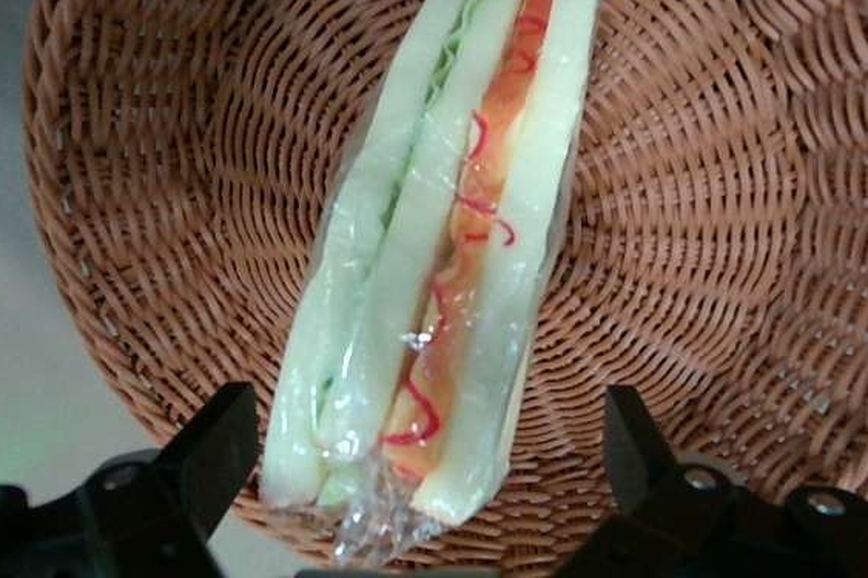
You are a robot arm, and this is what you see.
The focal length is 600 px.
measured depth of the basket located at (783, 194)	193 millimeters
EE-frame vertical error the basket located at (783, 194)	Up: 54 millimeters
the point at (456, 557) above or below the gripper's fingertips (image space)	Below
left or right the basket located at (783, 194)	Right
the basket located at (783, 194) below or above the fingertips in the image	Above
